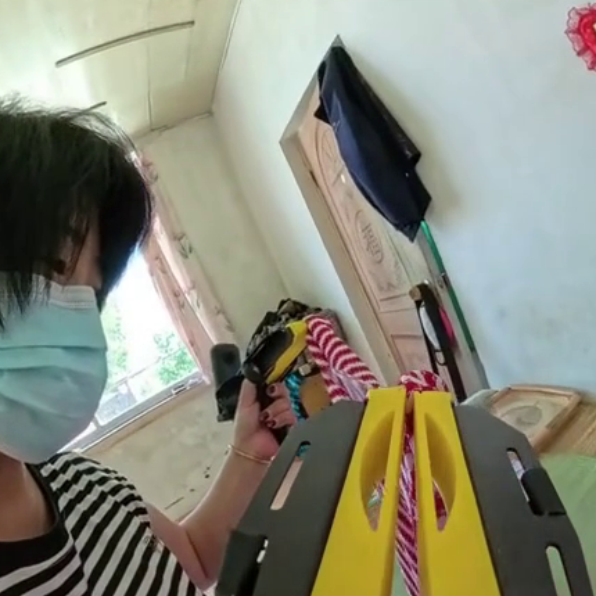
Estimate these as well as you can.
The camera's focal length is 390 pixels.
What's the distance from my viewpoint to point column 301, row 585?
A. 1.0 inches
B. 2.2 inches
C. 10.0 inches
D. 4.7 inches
B
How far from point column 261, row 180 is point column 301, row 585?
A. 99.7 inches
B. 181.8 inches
A
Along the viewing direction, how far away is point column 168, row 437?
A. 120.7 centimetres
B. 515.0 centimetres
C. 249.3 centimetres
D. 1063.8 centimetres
C
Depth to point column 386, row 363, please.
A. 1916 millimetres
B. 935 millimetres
A
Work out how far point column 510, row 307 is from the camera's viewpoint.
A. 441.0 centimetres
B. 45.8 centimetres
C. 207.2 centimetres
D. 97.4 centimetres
D
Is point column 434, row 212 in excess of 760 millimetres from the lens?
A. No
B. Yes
B
